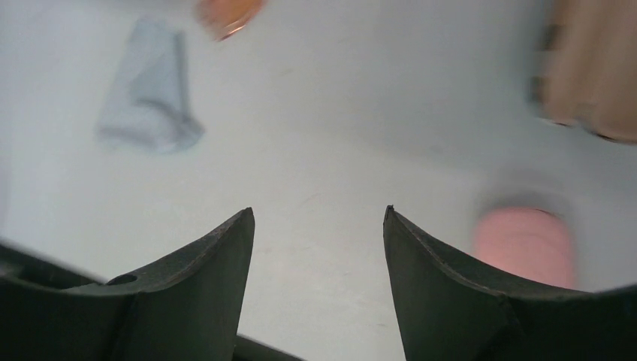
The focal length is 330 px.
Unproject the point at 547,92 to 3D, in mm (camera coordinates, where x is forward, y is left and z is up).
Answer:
(205, -144, 56)

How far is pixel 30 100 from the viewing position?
354 millimetres

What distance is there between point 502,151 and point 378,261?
5.15 inches

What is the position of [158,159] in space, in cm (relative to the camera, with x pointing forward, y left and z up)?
(31.9, 16.1, 2.1)

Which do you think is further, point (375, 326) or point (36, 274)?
point (36, 274)

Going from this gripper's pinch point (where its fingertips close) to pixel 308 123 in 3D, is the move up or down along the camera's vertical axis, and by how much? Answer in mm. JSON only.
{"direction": "up", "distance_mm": 66}

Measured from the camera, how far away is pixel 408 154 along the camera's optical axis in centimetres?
26.5

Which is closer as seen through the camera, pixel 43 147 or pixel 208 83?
pixel 208 83

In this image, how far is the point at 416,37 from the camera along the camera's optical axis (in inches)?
10.25

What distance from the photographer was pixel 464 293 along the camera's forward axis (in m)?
0.067

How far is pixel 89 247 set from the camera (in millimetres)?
342

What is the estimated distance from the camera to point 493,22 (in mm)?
247

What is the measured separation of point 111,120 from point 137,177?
0.065 metres

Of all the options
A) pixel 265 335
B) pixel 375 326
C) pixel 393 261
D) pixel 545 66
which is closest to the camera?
pixel 393 261

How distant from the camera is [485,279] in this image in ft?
0.247

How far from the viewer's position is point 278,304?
0.969 ft

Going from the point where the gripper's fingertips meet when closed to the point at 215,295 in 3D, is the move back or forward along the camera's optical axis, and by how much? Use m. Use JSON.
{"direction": "back", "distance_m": 0.056}

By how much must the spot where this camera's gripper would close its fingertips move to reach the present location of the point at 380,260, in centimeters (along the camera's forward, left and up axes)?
(12.3, -5.1, -5.0)

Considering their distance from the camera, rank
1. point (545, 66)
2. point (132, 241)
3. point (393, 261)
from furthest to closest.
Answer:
point (132, 241), point (545, 66), point (393, 261)

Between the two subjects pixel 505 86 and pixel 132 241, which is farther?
pixel 132 241

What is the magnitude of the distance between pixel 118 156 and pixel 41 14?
180 millimetres

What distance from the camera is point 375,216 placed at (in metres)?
0.272

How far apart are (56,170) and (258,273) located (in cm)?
25.4

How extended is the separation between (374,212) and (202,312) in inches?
8.02

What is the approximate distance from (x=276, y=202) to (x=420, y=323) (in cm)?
21.0

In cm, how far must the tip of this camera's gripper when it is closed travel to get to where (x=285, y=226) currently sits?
14.7

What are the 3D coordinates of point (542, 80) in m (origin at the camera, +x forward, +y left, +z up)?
(0.204, -0.141, 0.064)
